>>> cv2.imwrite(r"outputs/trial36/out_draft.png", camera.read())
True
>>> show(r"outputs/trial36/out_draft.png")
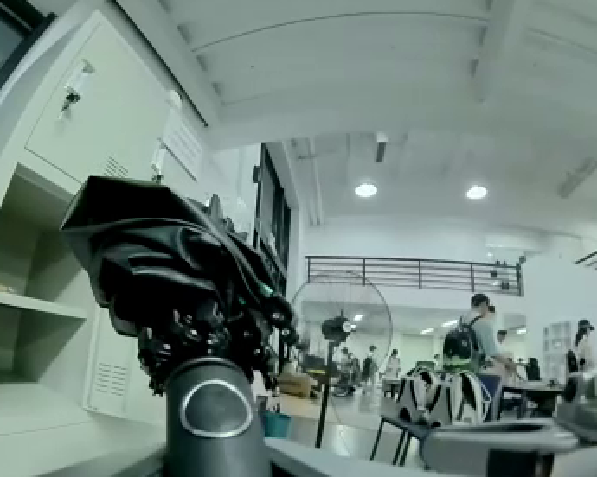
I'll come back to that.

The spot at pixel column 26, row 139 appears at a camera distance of 28.9 cm.
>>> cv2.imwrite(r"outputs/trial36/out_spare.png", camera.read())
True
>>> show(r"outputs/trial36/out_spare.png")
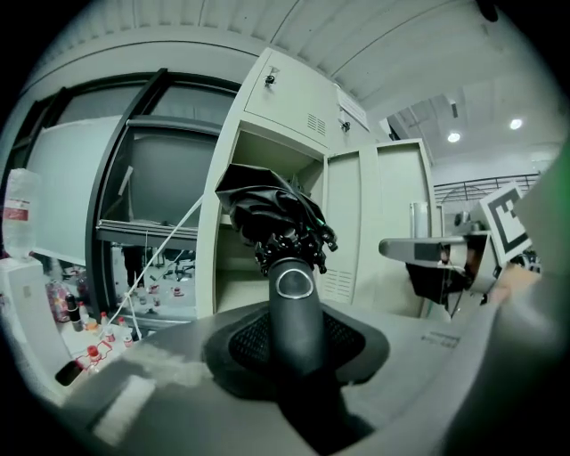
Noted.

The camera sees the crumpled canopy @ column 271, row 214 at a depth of 10.4 cm.
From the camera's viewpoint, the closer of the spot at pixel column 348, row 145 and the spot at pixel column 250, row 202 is the spot at pixel column 250, row 202.
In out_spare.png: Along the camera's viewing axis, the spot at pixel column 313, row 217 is 11.4 cm out.
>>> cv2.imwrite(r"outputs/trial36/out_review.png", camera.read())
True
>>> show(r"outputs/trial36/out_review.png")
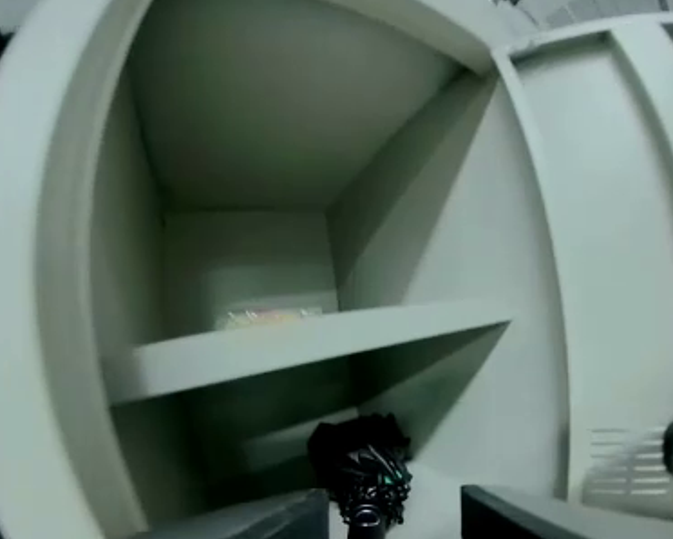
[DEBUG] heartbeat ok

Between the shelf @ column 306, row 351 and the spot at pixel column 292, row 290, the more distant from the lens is the spot at pixel column 292, row 290.
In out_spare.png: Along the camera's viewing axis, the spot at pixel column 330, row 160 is 35.5 cm out.
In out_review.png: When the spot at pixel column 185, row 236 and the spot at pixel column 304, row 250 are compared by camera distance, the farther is the spot at pixel column 304, row 250.
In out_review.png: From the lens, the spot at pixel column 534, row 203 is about 17.5 cm away.
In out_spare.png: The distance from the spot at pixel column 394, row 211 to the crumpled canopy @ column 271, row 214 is 27.7 cm.
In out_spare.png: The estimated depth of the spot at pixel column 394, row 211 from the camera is 24.2 cm.
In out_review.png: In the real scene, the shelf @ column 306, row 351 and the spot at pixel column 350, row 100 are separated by 25.1 cm, point to point.
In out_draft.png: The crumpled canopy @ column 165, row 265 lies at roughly 9.3 cm from the camera.
